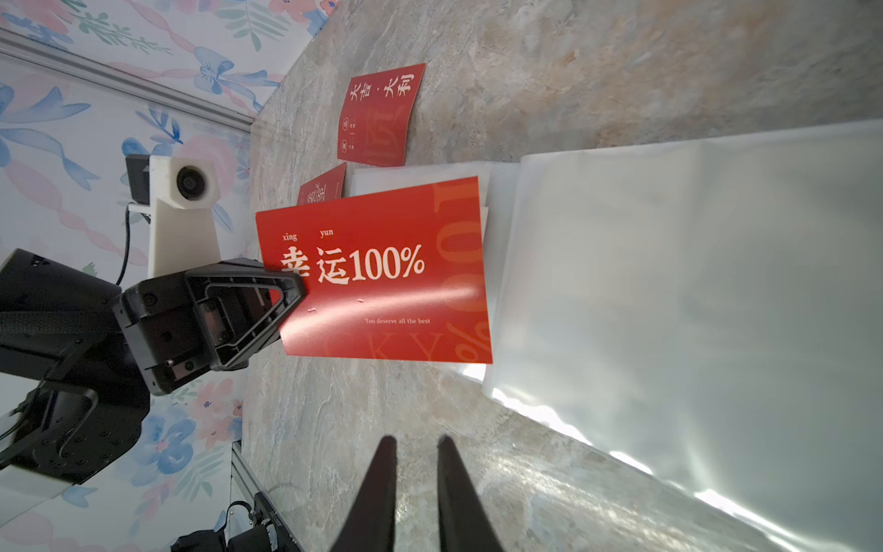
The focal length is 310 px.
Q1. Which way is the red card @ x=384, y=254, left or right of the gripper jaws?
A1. left

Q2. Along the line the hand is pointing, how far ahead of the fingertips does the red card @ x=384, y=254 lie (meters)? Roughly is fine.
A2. 0.09m

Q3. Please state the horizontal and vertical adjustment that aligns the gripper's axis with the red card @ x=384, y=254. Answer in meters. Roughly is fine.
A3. left by 0.02m; up by 0.02m

